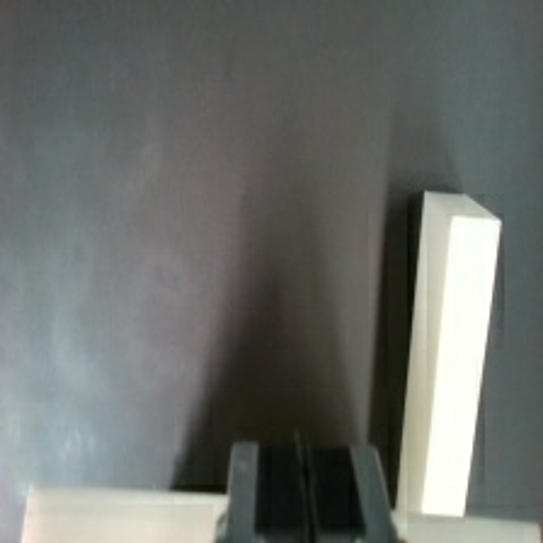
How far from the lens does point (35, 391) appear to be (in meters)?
0.20

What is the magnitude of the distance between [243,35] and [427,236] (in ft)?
0.33

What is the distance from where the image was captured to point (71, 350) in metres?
0.20

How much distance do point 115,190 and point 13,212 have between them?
49mm

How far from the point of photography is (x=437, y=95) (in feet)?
0.58

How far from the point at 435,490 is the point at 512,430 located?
63 millimetres

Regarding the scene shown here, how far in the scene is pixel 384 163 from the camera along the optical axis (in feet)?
0.60

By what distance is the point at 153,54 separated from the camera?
17.2cm

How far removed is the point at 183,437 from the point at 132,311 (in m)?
0.05

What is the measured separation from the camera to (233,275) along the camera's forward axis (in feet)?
0.62

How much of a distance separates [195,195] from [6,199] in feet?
0.29

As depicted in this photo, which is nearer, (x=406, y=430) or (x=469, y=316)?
(x=469, y=316)

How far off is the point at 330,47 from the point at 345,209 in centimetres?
4.3

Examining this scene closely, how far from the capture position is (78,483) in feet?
0.68

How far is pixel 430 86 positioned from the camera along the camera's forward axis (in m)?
0.18

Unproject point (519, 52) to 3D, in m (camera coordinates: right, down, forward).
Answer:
(0.111, -0.055, 0.174)

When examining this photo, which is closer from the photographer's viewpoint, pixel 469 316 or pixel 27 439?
pixel 469 316

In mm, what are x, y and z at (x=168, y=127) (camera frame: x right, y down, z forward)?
(-49, -36, 178)

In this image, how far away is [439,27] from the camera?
172 millimetres

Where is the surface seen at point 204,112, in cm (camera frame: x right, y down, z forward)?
(-3.3, -4.0, 17.7)
